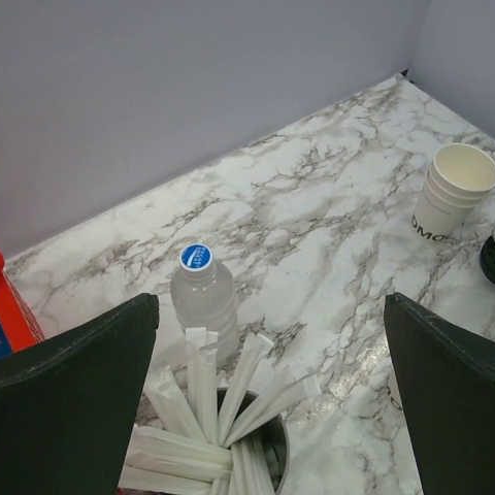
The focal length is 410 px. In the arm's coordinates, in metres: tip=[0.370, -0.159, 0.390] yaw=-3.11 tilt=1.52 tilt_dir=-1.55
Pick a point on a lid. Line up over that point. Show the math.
Lid: pixel (195, 258)
Spot straight below the gripper: (260, 447)
Offset right in the image: about -0.061 m
Offset up in the image: about 0.130 m
Image right, in the arm's axes = (cos(yaw), sin(yaw)) = (cos(-3.11), sin(-3.11)) = (-1.000, -0.032)
Image up, in the arm's axes = (-sin(yaw), cos(yaw)) = (0.032, -1.000)
Move = offset right * image right + offset up * image up = -0.061 * (-1.000, -0.032) + 0.130 * (0.032, -1.000) = (0.065, -0.128) m
New position = tip + move = (0.370, -0.159) + (0.065, -0.128) = (0.435, -0.287) m
Length of the move = sqrt(0.065^2 + (-0.128)^2) = 0.144 m
Lined up to begin with (within 0.02 m)? 0.144 >= 0.02, so no
